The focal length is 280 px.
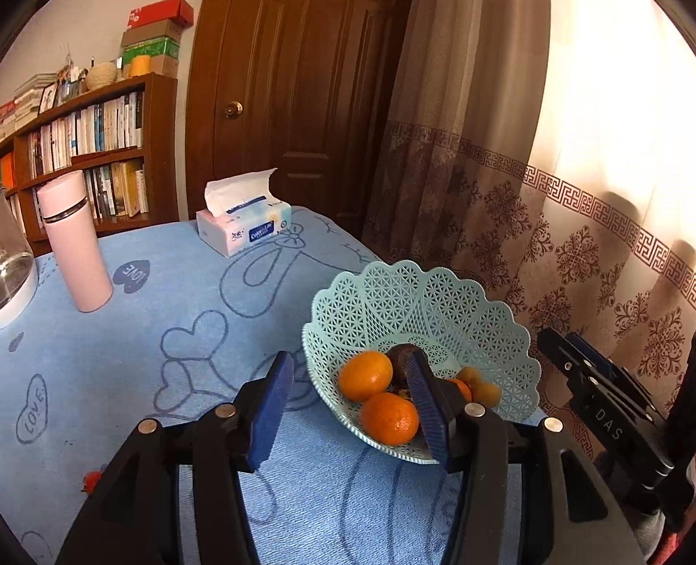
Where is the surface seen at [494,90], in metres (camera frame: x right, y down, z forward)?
(0.410, -0.540, 0.558)

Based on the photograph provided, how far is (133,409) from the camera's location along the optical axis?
0.162m

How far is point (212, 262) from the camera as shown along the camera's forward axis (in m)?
0.342

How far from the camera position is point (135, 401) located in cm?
16.9

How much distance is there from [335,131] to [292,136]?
173 millimetres

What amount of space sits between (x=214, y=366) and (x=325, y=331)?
10.7cm

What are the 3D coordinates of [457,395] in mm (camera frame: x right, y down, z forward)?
(37, 38, 83)

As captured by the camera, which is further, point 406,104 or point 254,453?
point 406,104

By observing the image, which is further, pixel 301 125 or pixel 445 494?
pixel 301 125

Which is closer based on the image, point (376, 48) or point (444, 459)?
point (444, 459)

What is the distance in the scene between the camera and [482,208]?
74.4 cm

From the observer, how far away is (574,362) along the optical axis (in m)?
0.126

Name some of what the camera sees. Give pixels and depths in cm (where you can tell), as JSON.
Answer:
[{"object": "light green lattice basket", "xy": [443, 304], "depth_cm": 30.0}, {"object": "orange", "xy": [391, 419], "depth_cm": 15.5}, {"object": "glass kettle", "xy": [8, 268]}, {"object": "tissue box", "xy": [242, 227], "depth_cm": 35.8}, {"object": "curtain", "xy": [556, 214], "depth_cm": 43.4}, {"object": "red fruit", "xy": [91, 480]}]

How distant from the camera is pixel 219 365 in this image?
0.221m

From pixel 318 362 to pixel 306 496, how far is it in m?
0.102

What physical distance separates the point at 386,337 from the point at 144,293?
0.946 feet

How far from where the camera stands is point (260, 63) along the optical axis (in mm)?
763

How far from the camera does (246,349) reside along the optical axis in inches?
9.56
